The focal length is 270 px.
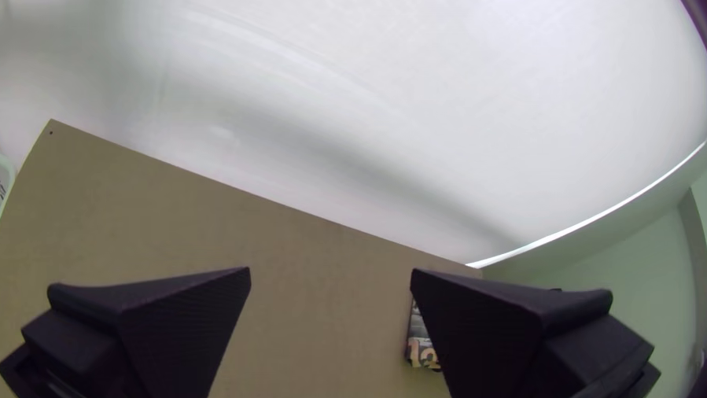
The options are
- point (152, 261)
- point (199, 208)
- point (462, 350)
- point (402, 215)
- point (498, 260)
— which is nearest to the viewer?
point (462, 350)

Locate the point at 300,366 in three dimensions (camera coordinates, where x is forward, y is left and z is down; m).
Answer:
(0.360, 0.077, 0.261)

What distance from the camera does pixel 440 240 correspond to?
82.9 centimetres

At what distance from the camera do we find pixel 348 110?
15.18 inches

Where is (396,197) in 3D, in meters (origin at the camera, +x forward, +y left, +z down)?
(0.601, -0.097, -0.003)

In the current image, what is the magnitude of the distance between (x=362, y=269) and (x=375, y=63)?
0.376 metres

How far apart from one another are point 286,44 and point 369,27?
10.0 cm

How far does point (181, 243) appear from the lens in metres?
0.330

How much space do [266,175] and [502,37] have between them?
462 millimetres

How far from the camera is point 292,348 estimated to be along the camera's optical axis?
1.204 feet

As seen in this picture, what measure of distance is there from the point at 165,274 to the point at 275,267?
0.176 meters

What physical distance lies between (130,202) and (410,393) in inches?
24.97

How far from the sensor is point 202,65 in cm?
28.4

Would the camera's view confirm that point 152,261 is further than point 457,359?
Yes

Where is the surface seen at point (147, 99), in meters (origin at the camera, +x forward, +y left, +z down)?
(0.306, 0.310, -0.157)

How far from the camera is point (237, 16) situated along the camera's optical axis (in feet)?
0.776

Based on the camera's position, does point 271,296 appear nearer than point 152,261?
No

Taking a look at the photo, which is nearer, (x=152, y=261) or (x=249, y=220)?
(x=152, y=261)

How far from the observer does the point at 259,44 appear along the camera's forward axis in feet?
0.904

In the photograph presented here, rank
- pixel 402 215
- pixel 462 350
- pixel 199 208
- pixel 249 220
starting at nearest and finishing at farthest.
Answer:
pixel 462 350 < pixel 199 208 < pixel 249 220 < pixel 402 215

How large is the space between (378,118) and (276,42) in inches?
7.46

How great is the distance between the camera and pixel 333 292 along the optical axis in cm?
46.1

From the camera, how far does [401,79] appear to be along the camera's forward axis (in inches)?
13.35
